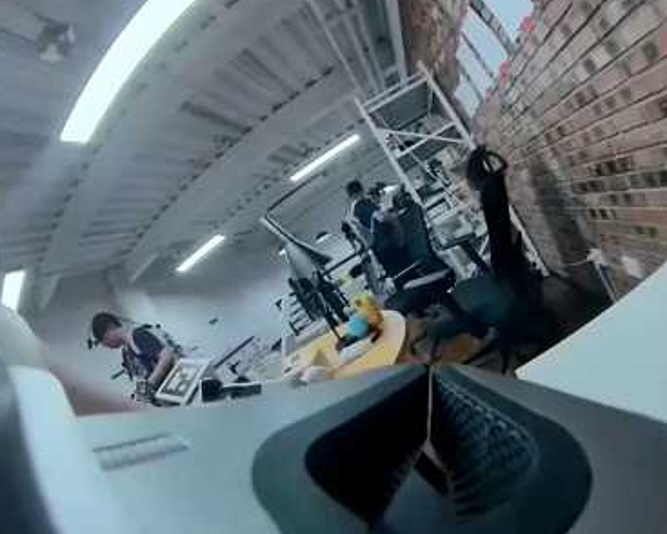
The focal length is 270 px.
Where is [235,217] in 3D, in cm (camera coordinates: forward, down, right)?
(479.2, -81.0, -169.2)

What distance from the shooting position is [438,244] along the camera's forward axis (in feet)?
6.401

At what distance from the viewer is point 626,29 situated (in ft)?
0.717

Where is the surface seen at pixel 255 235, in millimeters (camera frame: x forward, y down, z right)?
(5118, -548, -1417)

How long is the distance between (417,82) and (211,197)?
324.5 centimetres

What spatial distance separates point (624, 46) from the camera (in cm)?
24.9

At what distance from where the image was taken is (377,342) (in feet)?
2.680

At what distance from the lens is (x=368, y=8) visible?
6.267 ft

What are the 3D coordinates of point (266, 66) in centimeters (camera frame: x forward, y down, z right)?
(251.7, -201.8, -83.3)

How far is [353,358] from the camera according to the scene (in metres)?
0.801

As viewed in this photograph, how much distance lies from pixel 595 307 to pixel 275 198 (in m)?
4.505

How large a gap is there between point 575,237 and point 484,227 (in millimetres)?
891

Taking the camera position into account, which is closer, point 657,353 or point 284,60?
point 657,353

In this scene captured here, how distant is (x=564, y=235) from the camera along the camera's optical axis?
1105 millimetres

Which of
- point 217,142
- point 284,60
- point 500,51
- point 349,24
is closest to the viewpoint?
point 500,51

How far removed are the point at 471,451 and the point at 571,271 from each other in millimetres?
1802

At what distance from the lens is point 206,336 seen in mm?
4475

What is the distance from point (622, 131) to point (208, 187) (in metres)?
4.426

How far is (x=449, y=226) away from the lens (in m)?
2.013

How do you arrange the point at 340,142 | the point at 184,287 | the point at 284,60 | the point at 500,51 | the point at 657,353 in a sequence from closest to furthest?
1. the point at 657,353
2. the point at 500,51
3. the point at 284,60
4. the point at 340,142
5. the point at 184,287

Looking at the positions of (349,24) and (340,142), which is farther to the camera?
(340,142)

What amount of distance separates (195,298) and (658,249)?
5294 mm

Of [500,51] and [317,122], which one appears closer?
[500,51]
